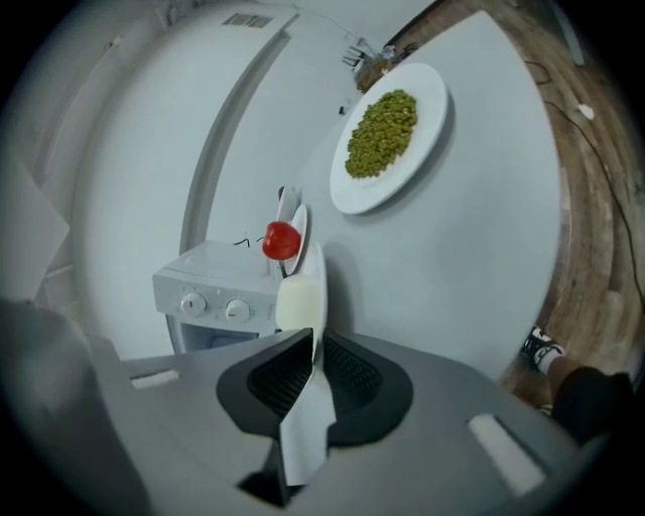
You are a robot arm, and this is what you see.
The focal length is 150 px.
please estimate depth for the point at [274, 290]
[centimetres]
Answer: 26.6 centimetres
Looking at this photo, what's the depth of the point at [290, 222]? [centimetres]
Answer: 40.3 centimetres
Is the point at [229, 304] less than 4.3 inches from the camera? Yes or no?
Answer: no
